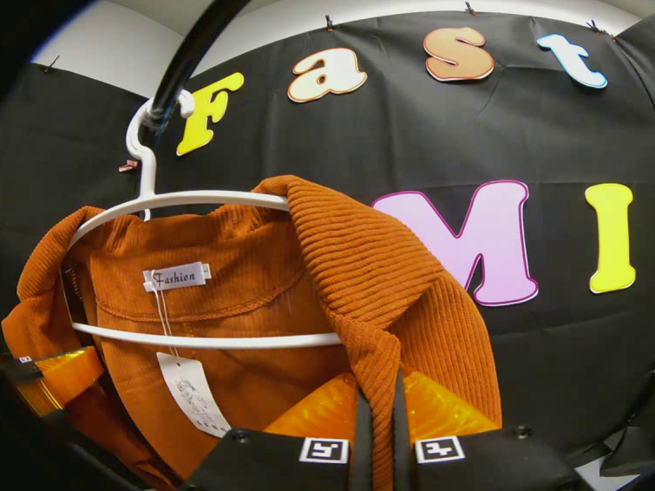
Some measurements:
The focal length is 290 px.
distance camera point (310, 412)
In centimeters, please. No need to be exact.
Maybe 9 centimeters.
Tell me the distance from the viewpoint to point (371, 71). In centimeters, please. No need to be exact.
Roughly 63 centimeters from the viewpoint.
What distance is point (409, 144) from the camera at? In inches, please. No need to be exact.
Around 23 inches.
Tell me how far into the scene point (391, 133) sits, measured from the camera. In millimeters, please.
It's roughly 596 millimeters from the lens.
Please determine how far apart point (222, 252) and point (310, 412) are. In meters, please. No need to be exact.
Best guess: 0.11 meters.
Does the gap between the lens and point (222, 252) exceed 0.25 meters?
No.
